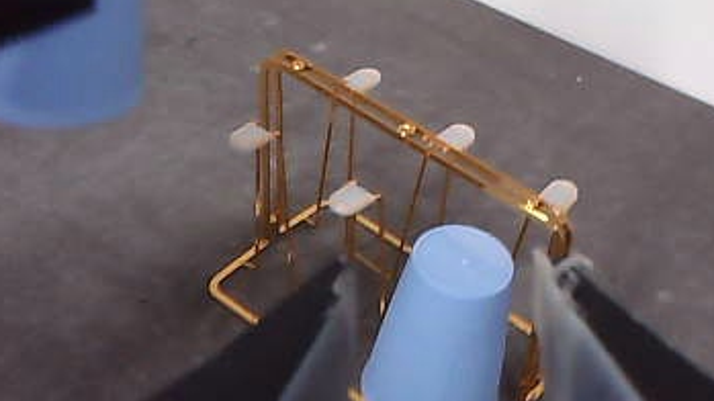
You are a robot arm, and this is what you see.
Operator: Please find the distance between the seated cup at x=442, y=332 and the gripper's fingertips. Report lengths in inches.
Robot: 14.2 inches
